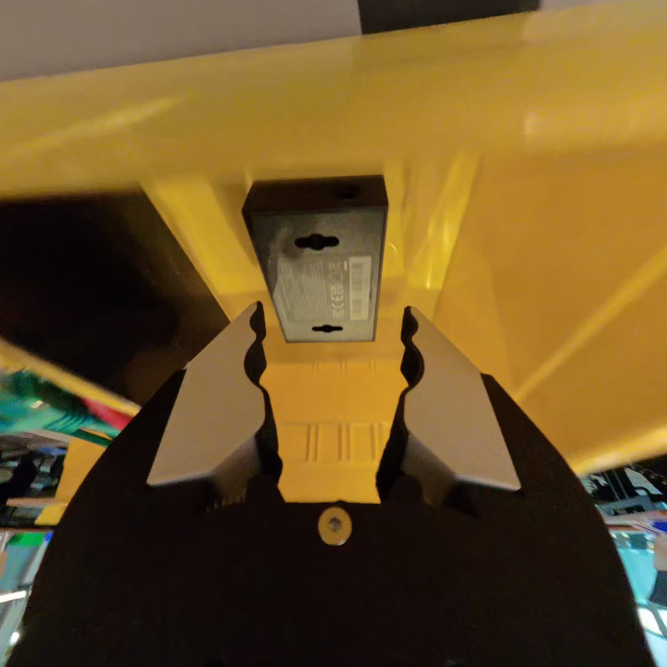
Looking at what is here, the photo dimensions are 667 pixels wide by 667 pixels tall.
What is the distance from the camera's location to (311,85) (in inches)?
3.41

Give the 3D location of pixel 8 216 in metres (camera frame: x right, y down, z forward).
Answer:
(-0.081, -0.029, 0.070)

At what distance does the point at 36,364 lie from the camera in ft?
0.246

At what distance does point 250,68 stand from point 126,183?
0.059m

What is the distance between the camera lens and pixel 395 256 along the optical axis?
14.5 cm

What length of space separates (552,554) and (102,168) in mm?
155

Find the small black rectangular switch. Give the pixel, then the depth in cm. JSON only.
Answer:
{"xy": [321, 267], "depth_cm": 12.0}

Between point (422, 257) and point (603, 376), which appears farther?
point (422, 257)

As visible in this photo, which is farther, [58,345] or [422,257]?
[422,257]

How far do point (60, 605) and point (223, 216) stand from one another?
0.128m

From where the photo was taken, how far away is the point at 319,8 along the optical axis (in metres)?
0.078

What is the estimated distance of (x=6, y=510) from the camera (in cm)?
276.4

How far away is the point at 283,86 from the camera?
0.087 meters

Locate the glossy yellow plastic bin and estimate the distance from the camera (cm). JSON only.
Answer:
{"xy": [541, 216], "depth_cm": 7.8}

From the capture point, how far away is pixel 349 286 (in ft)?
0.420

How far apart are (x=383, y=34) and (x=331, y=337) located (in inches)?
4.72

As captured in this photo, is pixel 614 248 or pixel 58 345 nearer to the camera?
pixel 614 248

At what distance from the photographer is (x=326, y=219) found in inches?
4.01

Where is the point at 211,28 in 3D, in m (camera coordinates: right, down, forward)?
(-0.036, -0.089, 0.082)
